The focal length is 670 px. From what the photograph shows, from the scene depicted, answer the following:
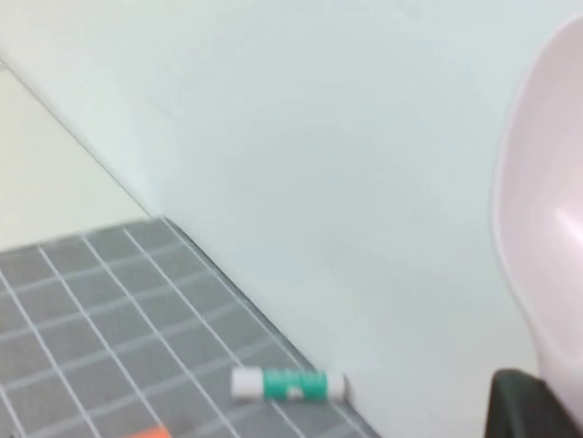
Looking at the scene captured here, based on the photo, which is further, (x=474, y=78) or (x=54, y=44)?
(x=54, y=44)

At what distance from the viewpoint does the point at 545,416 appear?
0.09 meters

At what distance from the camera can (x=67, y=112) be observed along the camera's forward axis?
808 mm

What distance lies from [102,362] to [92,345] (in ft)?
0.06

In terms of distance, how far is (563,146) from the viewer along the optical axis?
0.12 meters

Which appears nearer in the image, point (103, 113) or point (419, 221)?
point (419, 221)

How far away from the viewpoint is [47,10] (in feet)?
2.54

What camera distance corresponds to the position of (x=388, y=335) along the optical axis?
46.4 centimetres

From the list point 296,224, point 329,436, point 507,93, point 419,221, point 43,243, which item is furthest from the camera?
point 43,243

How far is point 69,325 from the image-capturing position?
0.53 metres

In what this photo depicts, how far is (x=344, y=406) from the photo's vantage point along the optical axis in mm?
508

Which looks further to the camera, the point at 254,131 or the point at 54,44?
the point at 54,44

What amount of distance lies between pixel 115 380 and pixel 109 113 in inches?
12.95

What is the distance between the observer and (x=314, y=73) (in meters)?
0.46

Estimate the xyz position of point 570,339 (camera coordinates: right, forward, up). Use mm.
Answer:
(48, 115, -21)

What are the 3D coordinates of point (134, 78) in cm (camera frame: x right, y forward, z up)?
(-15.0, 65.6, 13.5)

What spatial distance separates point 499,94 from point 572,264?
24.4 centimetres

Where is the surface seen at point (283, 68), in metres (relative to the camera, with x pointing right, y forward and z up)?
(-0.006, 0.478, 0.106)

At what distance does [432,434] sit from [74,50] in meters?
0.55

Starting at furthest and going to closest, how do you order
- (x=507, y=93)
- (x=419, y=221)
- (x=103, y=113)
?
(x=103, y=113), (x=419, y=221), (x=507, y=93)

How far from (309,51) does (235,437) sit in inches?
10.60

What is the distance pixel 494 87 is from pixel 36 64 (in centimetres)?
66.5

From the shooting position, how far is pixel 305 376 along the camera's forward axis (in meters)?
0.50
